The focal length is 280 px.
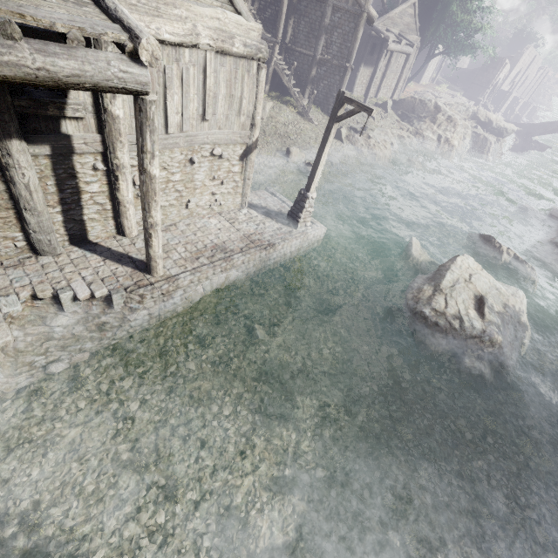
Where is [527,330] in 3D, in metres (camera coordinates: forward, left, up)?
(11.41, -10.18, -2.09)

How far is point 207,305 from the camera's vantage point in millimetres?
9180

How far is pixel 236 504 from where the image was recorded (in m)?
5.83

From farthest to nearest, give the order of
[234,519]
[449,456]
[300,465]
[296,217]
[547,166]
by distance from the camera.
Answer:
[547,166], [296,217], [449,456], [300,465], [234,519]

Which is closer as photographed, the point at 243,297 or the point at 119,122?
the point at 119,122

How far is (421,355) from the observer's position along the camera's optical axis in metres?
9.86

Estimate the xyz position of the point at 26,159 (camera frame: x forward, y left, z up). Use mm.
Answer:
(5984, 5414, 2571)

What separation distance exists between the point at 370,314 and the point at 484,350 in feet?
12.6

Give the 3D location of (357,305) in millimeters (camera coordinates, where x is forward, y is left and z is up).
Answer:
(10805, -3022, -1030)

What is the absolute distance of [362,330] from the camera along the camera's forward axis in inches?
398

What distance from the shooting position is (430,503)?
21.7 ft

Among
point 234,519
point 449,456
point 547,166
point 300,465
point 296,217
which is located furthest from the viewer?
point 547,166

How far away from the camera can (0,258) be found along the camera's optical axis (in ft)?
23.1

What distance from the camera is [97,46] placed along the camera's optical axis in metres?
5.76

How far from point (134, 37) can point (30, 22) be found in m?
1.39

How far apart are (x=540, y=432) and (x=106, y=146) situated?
49.0ft

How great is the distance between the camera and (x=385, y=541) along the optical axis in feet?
19.4

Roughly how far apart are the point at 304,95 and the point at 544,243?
754 inches

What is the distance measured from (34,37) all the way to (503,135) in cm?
4845

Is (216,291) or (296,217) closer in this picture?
(216,291)

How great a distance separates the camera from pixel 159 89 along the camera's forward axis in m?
7.24

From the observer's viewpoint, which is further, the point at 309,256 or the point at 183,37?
the point at 309,256

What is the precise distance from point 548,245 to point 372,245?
1134 cm
